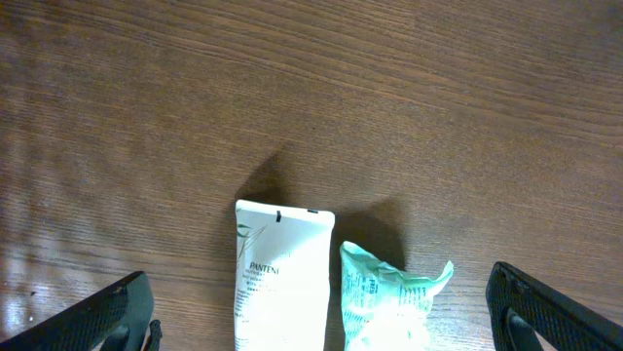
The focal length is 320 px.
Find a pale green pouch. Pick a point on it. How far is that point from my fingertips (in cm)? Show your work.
Where the fingertips would meet: pixel (309, 288), depth ≈ 9.5 cm
Pale green pouch: pixel (387, 295), depth ≈ 20.2 cm
Forward = object depth - fingertip depth = 20.2 - 9.5 = 10.7 cm
Right of the fingertips ≈ 4.9 cm
Down from the fingertips ≈ 4.3 cm
Total distance = √(forward² + right² + down²) = √(10.7² + 4.9² + 4.3²) = 12.5 cm
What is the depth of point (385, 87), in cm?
23.2
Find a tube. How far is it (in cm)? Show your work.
Location: (284, 233)
Opposite edges: (236, 275), (328, 277)
Apparent span = √((328 - 236)² + (277 - 275)²) = 92 px
Physical span ≈ 6.0 cm
Depth = focal length × physical span / apparent span = 320 × 6.0 / 92 = 20.9 cm
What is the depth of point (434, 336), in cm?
26.2
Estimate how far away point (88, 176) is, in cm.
21.6
